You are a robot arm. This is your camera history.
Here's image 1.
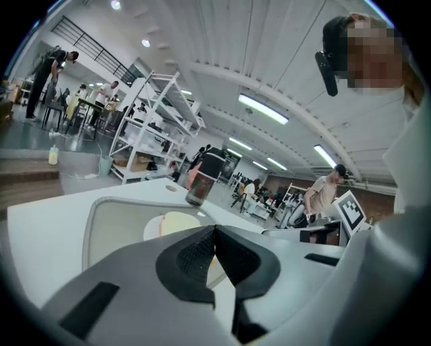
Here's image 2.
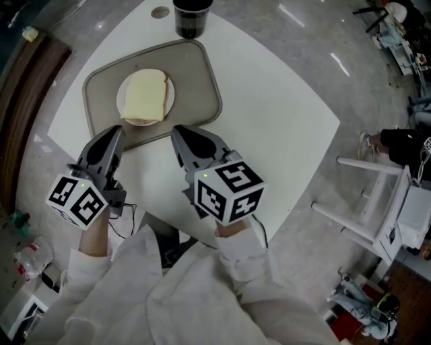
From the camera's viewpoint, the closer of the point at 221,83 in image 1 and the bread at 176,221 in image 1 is the bread at 176,221 in image 1.
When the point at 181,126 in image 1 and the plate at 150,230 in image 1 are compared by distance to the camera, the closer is the plate at 150,230 in image 1.
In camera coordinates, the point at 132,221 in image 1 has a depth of 17.7 centimetres.
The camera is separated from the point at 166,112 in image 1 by 159.3 centimetres.
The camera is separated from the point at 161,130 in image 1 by 158.2 centimetres.
